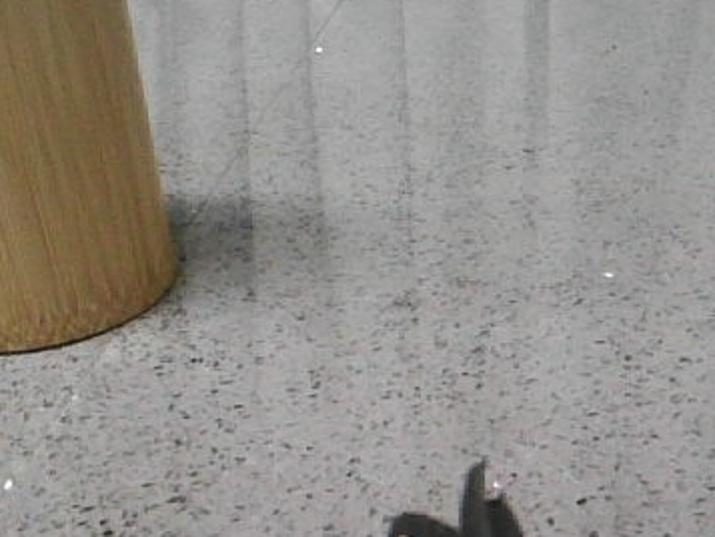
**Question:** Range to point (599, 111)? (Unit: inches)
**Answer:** 17.6

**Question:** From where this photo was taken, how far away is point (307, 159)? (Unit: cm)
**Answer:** 41.8

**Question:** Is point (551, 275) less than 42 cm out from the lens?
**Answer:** Yes.

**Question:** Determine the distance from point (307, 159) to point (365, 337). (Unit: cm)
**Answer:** 14.9

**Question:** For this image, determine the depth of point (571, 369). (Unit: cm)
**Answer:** 26.3

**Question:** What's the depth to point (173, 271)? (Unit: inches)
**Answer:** 12.8

